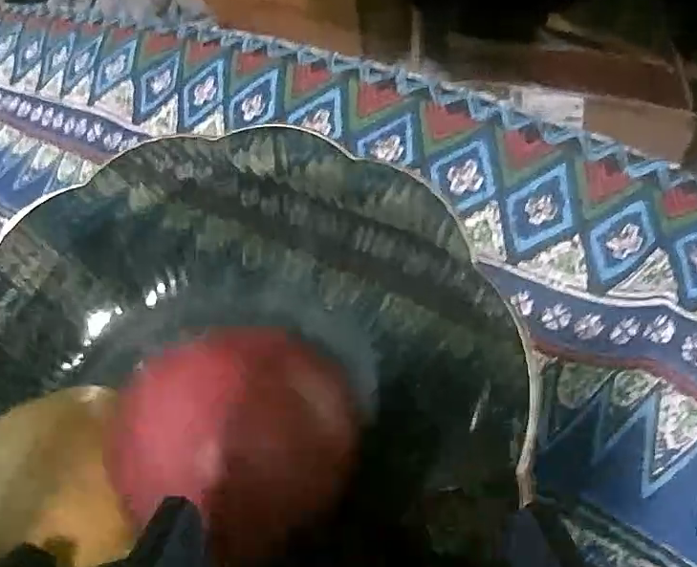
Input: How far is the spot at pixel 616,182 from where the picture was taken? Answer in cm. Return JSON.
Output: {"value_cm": 22.4}
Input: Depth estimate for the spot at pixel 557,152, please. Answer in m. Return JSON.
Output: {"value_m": 0.235}
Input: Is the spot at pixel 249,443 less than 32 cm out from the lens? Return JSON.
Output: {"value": true}
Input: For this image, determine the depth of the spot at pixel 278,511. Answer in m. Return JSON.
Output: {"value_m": 0.156}
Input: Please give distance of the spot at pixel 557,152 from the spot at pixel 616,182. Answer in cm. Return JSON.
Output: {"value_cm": 2.7}
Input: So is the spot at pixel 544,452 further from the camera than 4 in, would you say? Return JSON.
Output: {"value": true}
